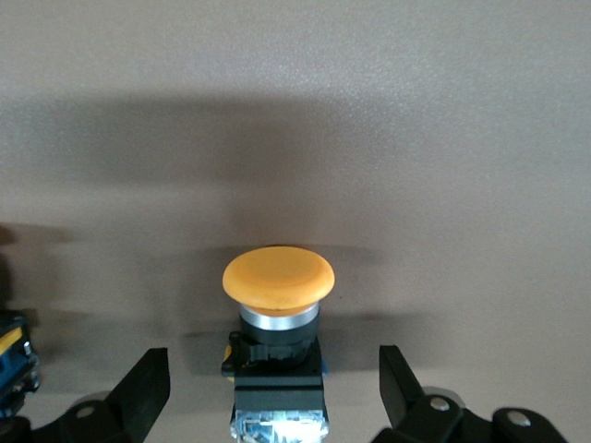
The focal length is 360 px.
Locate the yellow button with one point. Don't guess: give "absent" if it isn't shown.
(277, 277)
